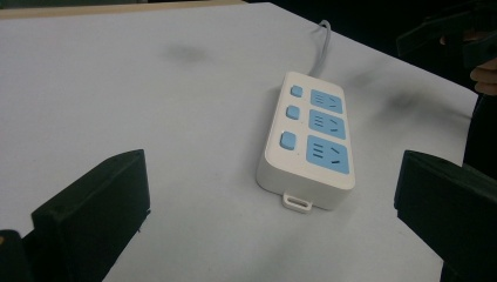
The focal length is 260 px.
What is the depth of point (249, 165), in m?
0.217
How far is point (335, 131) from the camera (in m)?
0.228
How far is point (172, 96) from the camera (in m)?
0.266
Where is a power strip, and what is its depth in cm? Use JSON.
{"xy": [306, 166], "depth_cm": 18.7}
